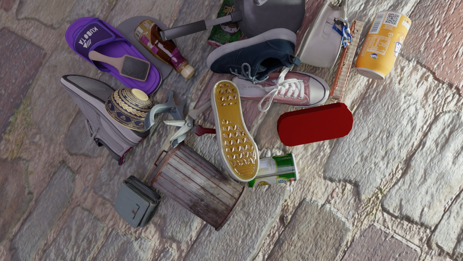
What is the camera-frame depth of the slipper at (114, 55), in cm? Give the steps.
Opposite edges: (71, 23), (158, 87)
Physical size across the view ≈ 25.8 cm
Size in pixels = sqrt((158 - 71)^2 + (87 - 23)^2) = 108 px
Focal length ≈ 330 px
Depth = focal length * physical size / size in pixels = 330 * 25.8 / 108 = 78.8 cm
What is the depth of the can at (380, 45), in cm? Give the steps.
Opposite edges: (396, 11), (368, 77)
Physical size across the view ≈ 16.4 cm
Size in pixels = sqrt((396 - 368)^2 + (77 - 11)^2) = 72 px
Depth = focal length * physical size / size in pixels = 330 * 16.4 / 72 = 75.2 cm
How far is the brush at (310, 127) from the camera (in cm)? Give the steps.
Opposite edges: (277, 131), (352, 117)
Physical size across the view ≈ 18.1 cm
Size in pixels = sqrt((352 - 277)^2 + (131 - 117)^2) = 76 px
Depth = focal length * physical size / size in pixels = 330 * 18.1 / 76 = 78.6 cm
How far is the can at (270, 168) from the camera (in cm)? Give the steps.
Opposite edges: (247, 183), (298, 175)
Physical size across the view ≈ 12.3 cm
Size in pixels = sqrt((298 - 247)^2 + (183 - 175)^2) = 52 px
Depth = focal length * physical size / size in pixels = 330 * 12.3 / 52 = 78.1 cm
